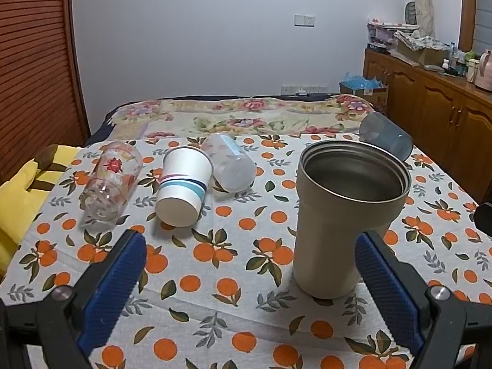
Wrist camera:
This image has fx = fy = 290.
From the camera's view, which side of the beige steel tumbler should you push, left or right, to slide it toward the frosted plastic cup near (x=231, y=161)?
Right.
With one ping from a sonar on the camera, would it pick up the echo off the beige steel tumbler before the one off the yellow plush toy?
Yes.
Would pulling the yellow plush toy to the right bring it closer to the centre of the photo?
Yes.
To stack the yellow plush toy on top of the frosted plastic cup near (x=231, y=161), which way across the picture must the yellow plush toy be moved, right or left?
Right.
